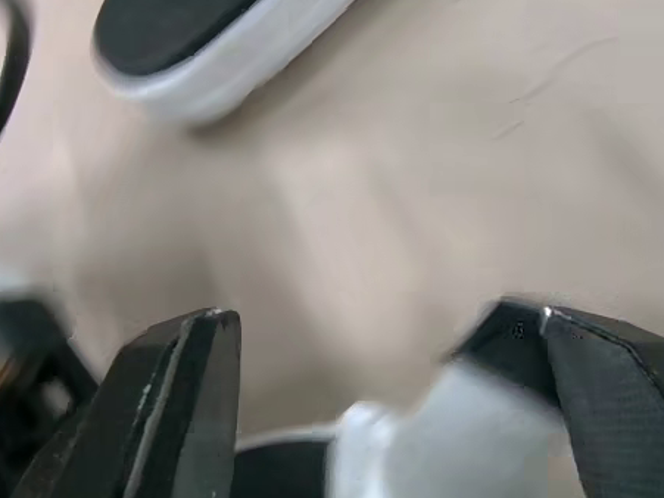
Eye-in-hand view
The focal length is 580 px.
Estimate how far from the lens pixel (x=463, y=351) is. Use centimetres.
Estimated at 10.4cm.
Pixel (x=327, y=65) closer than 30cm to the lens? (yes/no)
yes
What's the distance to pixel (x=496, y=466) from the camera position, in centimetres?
Maybe 9.5cm.
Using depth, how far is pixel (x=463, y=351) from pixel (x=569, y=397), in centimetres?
I'd say 2.1cm.
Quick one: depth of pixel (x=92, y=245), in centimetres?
Somewhere near 19.8cm.
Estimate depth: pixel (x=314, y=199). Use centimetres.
Depth: 16.1cm.
